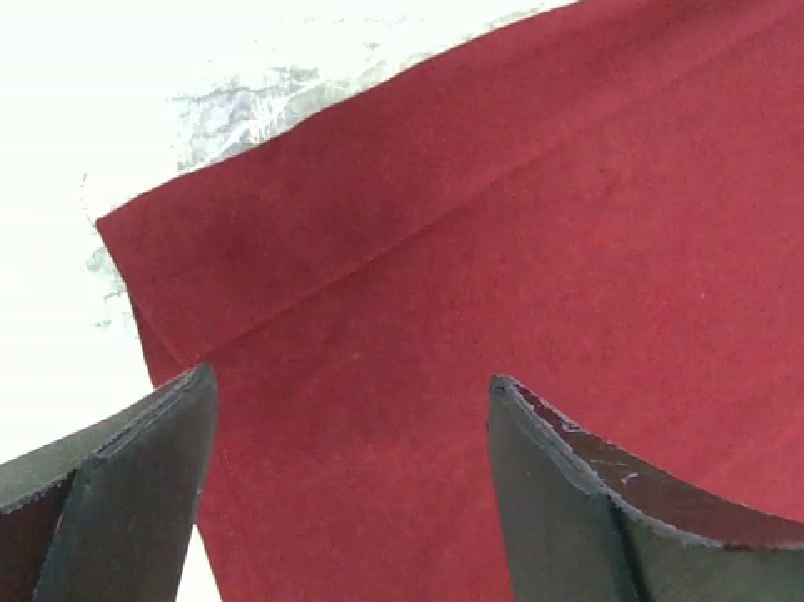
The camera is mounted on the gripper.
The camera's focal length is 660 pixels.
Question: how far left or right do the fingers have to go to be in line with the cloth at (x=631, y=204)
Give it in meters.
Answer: Right 0.113 m

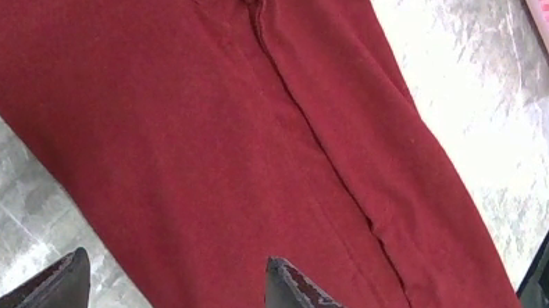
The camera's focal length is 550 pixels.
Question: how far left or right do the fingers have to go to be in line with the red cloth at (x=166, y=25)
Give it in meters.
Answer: Left 0.013 m

